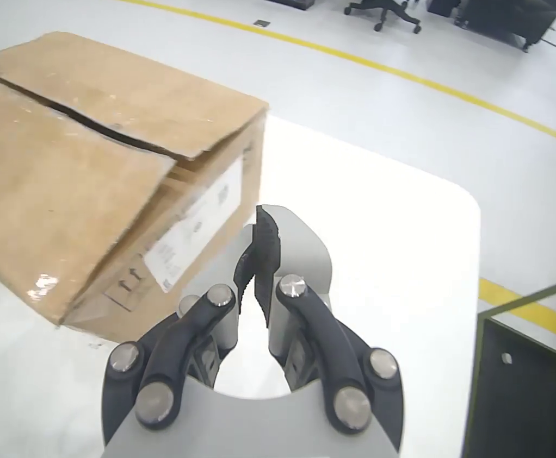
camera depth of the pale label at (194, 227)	22.4 centimeters
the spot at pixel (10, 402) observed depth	22.9 centimeters
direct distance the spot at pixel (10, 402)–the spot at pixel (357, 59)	231.9 centimeters
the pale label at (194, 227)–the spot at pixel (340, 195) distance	25.3 centimeters
